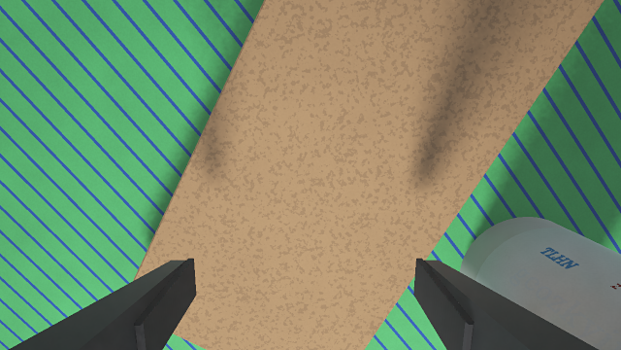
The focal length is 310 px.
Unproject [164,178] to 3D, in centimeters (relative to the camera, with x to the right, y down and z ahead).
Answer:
(-7.3, 0.2, 15.4)

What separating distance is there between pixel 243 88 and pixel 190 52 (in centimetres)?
4.6

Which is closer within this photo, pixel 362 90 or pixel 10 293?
pixel 362 90

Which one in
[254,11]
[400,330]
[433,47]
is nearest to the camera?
[433,47]

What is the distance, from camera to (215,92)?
0.14m

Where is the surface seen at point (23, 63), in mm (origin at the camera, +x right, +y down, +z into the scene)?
(-134, -52, 144)

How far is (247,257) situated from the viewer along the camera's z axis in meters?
0.13

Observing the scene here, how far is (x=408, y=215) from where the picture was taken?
0.12 m

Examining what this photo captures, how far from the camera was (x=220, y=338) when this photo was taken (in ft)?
0.46

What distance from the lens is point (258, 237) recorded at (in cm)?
12.9

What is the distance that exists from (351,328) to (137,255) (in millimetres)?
116

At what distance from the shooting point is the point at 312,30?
4.39 inches

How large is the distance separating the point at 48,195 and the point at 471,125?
0.662 ft

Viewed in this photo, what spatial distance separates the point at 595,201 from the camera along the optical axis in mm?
152

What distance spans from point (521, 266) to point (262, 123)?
119 millimetres

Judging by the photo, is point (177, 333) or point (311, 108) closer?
point (311, 108)

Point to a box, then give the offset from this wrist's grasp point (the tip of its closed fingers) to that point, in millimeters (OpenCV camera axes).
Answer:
[347,158], offset (16, -40, 20)

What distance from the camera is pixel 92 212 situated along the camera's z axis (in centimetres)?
15.9
